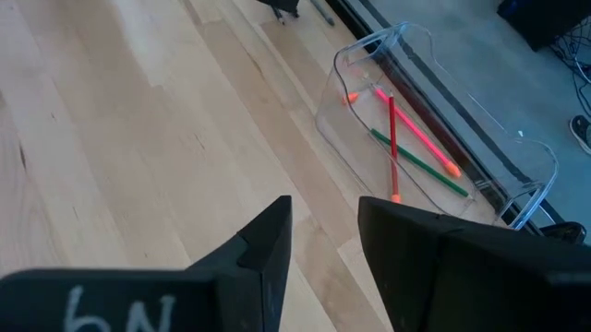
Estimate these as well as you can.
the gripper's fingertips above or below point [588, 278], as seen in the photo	above
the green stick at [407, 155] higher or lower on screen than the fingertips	higher
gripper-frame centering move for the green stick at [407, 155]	14.4 centimetres right; 8.1 centimetres down
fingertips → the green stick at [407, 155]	34.8 centimetres
